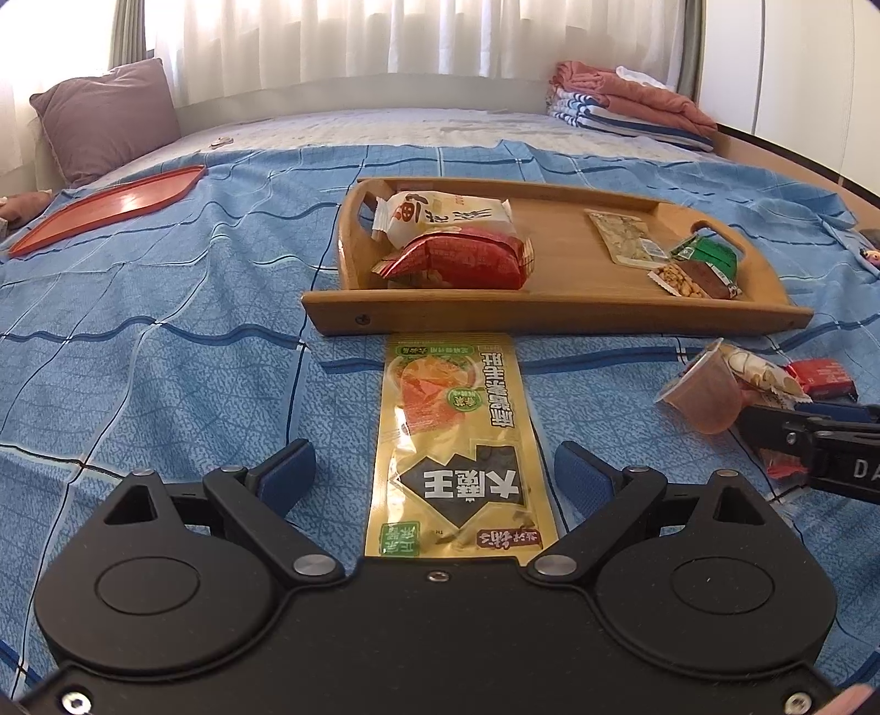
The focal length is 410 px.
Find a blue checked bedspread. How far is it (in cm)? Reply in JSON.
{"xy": [165, 374], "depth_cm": 16.7}
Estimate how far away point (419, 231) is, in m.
0.27
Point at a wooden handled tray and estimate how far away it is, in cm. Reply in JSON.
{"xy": [555, 316], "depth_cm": 21.3}
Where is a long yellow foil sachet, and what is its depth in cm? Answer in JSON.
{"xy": [456, 445], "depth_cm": 15.6}
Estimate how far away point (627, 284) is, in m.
0.27
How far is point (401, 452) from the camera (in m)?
0.15
